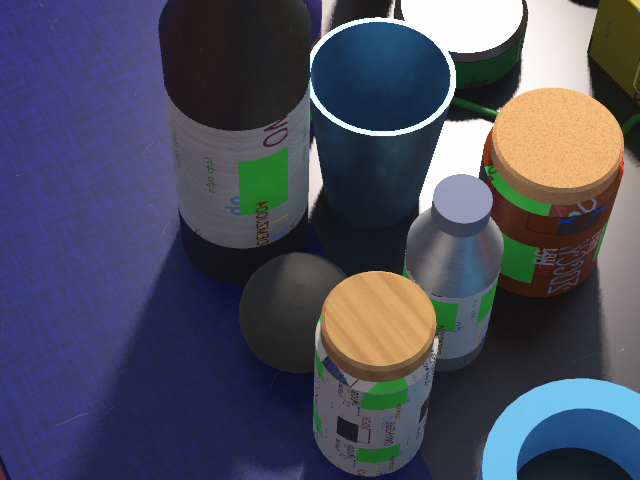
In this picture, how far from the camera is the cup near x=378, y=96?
The camera is separated from the cup near x=378, y=96 by 91.3 cm.

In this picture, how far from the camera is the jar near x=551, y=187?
The camera is separated from the jar near x=551, y=187 by 80.7 cm.

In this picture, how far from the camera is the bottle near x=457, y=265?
The camera is separated from the bottle near x=457, y=265 by 78.4 cm.

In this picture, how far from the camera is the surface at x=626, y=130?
The camera is separated from the surface at x=626, y=130 by 95.9 cm.

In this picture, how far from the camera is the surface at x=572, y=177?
The camera is separated from the surface at x=572, y=177 by 81.1 cm.

